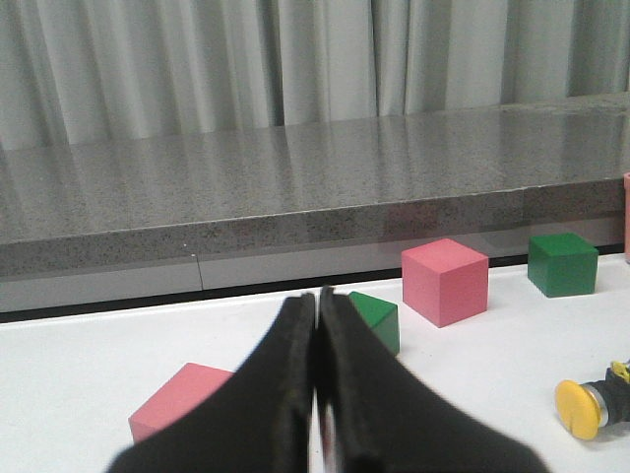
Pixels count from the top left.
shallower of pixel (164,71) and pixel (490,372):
Pixel (490,372).
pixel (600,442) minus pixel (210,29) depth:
-72 cm.
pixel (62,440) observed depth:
37 cm.
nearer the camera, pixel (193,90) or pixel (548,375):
Pixel (548,375).
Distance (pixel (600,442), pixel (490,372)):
9 cm.
